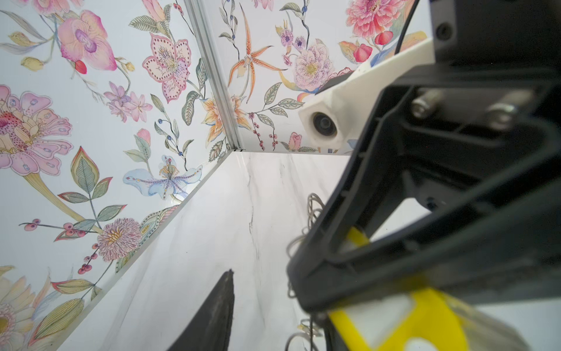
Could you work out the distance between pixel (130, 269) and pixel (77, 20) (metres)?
0.464 m.
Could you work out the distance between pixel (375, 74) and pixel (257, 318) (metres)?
0.341 m.
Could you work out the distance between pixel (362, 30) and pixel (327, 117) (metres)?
0.495 m.
